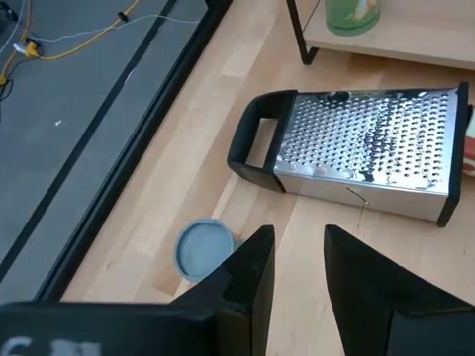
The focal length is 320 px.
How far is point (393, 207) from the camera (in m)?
0.319
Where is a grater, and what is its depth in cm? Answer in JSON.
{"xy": [365, 151], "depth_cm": 30.7}
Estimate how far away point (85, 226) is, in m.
0.416
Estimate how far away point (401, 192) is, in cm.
28.2
